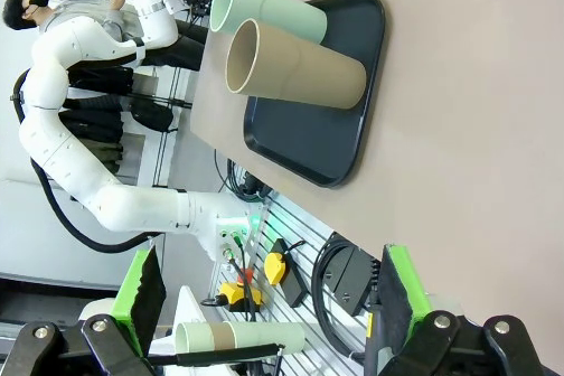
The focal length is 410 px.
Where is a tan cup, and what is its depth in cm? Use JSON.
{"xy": [274, 64], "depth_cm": 42.3}
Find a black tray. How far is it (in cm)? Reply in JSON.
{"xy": [311, 139], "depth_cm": 58.6}
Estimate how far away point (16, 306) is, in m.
4.289
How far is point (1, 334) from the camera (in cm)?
337.6
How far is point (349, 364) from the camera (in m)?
0.631
